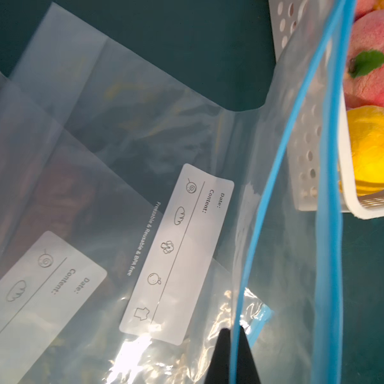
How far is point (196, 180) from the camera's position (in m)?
0.193

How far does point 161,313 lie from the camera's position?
0.592 feet

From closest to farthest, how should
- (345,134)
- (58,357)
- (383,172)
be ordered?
(345,134), (383,172), (58,357)

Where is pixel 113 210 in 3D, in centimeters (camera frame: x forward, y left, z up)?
(18.4, 6.0, -1.5)

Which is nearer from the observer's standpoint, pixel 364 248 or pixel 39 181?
pixel 39 181

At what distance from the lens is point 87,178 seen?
0.184m

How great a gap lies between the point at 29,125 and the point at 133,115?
7.0cm

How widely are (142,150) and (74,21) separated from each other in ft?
0.339

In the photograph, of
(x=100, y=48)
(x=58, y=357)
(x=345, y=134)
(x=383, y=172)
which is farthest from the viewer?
(x=100, y=48)

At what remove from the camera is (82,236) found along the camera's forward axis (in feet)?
0.591

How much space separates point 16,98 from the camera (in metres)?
0.185

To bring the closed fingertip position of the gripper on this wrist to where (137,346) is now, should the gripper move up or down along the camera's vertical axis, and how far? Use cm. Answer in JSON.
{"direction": "down", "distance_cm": 6.0}

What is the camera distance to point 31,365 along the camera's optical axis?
0.554ft

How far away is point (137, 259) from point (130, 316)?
0.042 metres

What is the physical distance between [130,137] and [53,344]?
0.155 metres

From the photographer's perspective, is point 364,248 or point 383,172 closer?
point 383,172

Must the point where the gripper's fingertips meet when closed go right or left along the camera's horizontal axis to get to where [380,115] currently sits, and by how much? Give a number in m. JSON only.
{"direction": "right", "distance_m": 0.133}

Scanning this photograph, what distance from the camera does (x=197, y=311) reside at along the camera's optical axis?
183mm

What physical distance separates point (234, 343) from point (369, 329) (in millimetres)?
239

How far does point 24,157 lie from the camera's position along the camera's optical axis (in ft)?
0.596

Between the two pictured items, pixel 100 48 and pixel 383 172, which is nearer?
pixel 383 172

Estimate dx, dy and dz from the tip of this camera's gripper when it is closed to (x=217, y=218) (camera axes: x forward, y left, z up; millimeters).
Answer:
(102, -7, 34)

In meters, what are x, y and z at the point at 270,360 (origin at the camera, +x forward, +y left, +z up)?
(0.187, -0.076, -0.151)

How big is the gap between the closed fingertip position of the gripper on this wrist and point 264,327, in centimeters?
12.9

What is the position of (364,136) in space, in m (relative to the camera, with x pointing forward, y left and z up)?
(0.150, -0.136, 0.041)

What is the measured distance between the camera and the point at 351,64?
0.554ft

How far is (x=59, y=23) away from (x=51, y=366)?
0.238m
